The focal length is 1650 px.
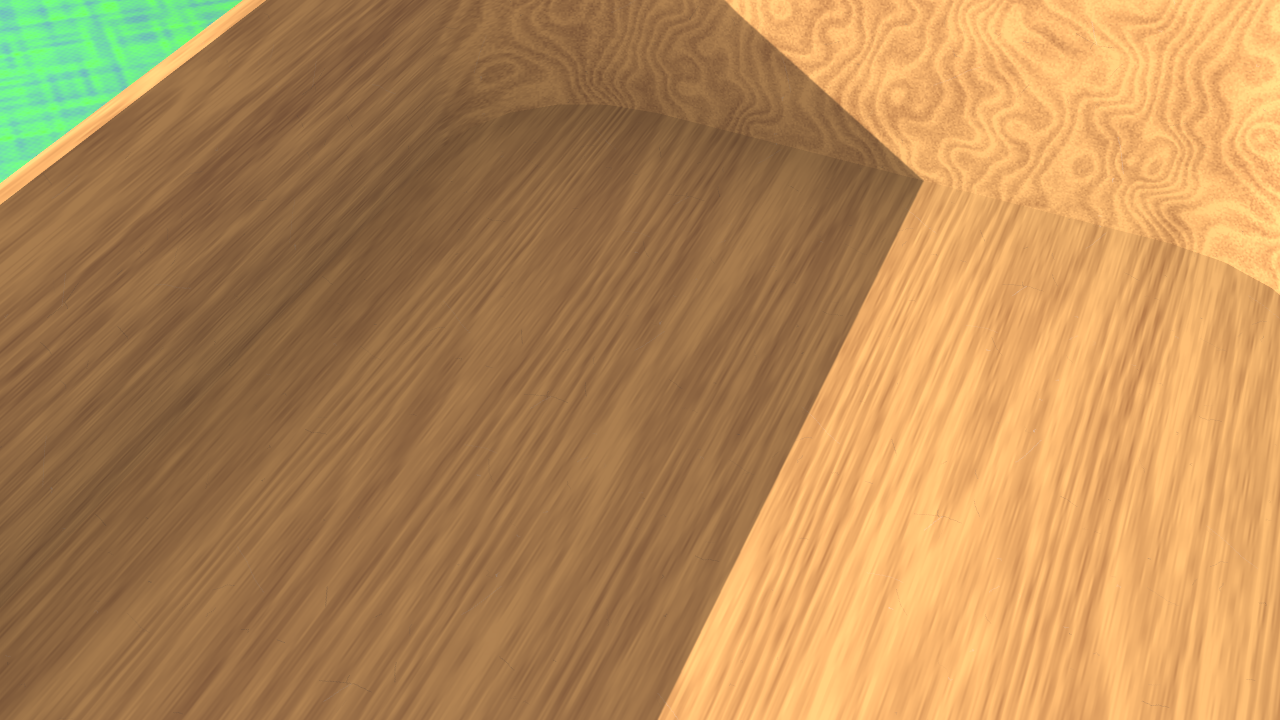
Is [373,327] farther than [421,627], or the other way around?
[373,327]

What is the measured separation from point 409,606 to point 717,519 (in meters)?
0.051

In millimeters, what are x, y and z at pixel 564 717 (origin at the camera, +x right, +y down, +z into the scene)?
(-10, 49, 228)

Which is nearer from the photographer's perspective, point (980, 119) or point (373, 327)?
point (373, 327)

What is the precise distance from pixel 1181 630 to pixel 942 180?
121mm

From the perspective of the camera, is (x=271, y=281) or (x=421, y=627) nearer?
(x=421, y=627)

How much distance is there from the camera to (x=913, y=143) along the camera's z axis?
33.7 centimetres

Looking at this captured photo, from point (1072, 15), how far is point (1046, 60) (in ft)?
0.034

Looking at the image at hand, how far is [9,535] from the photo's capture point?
235 mm

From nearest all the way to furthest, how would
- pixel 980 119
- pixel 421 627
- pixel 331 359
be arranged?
1. pixel 421 627
2. pixel 331 359
3. pixel 980 119

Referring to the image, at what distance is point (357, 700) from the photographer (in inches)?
9.00

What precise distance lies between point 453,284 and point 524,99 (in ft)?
0.210

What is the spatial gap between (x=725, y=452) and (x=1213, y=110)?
0.117 metres

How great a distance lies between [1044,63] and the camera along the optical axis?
0.316 metres

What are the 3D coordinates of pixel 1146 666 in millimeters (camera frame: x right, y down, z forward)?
(74, 45, 242)

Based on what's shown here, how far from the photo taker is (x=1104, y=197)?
32.8 cm

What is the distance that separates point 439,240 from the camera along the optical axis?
0.314m

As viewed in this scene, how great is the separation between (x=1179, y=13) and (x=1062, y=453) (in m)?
0.086

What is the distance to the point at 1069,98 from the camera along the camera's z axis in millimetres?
318

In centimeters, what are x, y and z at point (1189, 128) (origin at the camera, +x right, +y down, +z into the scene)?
(10.4, -4.4, 31.3)

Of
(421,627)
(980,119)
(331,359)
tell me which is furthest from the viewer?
(980,119)

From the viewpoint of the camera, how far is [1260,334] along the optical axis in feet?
1.005

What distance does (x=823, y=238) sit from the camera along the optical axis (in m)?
0.322
